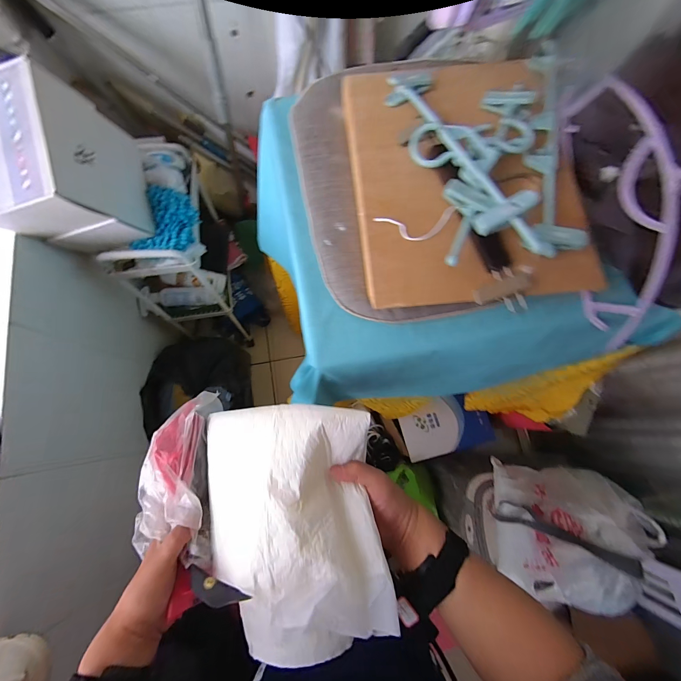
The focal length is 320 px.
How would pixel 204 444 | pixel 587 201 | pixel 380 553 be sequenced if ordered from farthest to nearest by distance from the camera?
pixel 587 201 > pixel 204 444 > pixel 380 553

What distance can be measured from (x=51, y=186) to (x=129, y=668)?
0.625 m

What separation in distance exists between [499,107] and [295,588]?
0.640 m

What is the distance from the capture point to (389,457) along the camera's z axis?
3.263ft

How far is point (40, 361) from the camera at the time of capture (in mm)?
550

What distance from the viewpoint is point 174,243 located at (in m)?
0.679

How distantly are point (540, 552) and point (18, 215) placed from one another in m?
1.266

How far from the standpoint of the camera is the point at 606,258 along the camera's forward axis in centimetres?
43.1

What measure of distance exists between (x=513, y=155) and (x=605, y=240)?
16.8 cm

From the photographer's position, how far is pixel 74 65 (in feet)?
2.391

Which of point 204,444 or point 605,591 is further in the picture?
point 605,591

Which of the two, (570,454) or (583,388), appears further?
(570,454)

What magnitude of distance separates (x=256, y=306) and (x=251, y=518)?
35.49 inches

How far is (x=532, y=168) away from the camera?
420 millimetres

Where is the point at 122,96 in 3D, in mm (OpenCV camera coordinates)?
(-550, -616, 798)

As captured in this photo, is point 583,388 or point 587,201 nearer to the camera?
point 587,201

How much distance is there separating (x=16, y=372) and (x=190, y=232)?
0.403m

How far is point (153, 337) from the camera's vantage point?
0.930 m

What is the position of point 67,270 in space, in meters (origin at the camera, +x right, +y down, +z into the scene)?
(-0.539, -0.138, 0.624)

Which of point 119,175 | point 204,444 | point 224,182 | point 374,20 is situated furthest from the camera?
point 224,182

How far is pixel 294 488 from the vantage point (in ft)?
1.020

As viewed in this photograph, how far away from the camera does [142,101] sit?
812mm

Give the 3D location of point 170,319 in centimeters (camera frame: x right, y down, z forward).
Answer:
(-51.2, -6.2, 94.9)
